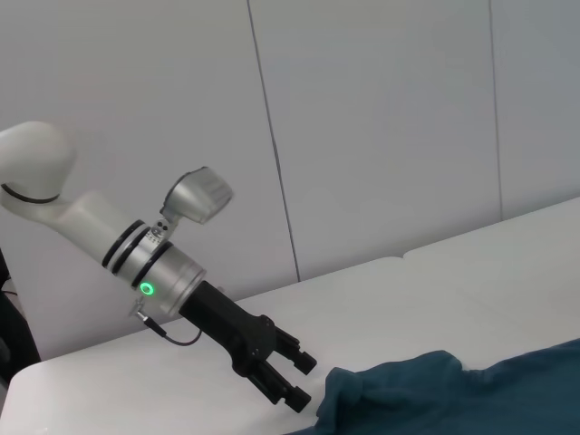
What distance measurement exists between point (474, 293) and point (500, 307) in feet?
0.169

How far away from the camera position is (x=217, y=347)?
705 mm

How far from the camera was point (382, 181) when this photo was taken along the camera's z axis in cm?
84.9

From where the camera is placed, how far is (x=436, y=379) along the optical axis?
21.88 inches

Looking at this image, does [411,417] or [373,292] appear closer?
[411,417]

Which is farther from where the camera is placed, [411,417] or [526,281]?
[526,281]

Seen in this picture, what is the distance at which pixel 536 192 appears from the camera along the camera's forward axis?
943mm

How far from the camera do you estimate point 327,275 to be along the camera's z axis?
856mm

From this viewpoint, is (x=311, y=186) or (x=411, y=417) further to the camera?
(x=311, y=186)

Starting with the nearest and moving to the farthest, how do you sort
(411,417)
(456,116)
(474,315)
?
(411,417) < (474,315) < (456,116)

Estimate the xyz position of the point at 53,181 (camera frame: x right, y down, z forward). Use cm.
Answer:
(-21.2, -3.2, 48.2)

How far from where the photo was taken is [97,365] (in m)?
0.720

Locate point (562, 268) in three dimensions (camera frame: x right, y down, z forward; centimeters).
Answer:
(35.4, 6.6, 73.6)

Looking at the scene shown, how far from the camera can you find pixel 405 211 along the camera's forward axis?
87.7cm

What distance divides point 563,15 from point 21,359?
1.462 metres

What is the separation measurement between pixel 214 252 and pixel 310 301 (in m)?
0.157

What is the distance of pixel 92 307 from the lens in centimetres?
77.2

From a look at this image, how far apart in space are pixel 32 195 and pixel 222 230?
0.337 metres

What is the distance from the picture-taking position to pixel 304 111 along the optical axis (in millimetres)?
777

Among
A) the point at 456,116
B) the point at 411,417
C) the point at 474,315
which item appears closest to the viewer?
the point at 411,417

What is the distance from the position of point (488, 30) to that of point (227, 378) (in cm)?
62.3

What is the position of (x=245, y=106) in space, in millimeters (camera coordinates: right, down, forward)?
(-69, -153, 750)

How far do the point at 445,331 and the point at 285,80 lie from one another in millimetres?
391
